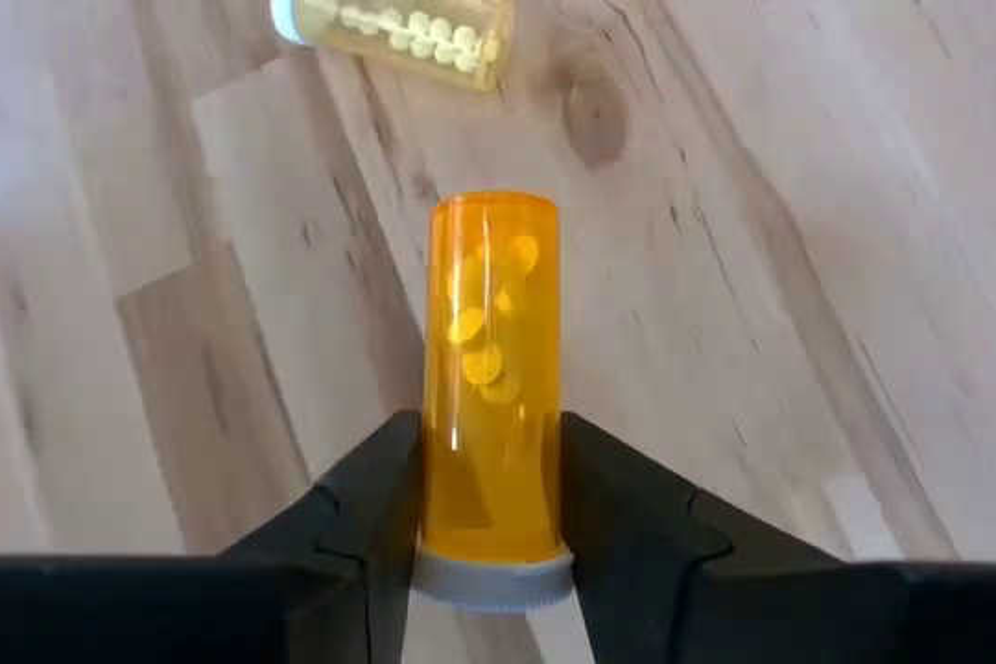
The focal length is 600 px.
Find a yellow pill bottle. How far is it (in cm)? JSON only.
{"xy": [493, 554], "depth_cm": 8.8}
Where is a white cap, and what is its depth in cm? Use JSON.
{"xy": [480, 587], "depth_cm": 8.7}
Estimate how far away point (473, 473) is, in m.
0.093
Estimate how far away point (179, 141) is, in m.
0.187
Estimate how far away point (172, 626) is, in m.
0.035
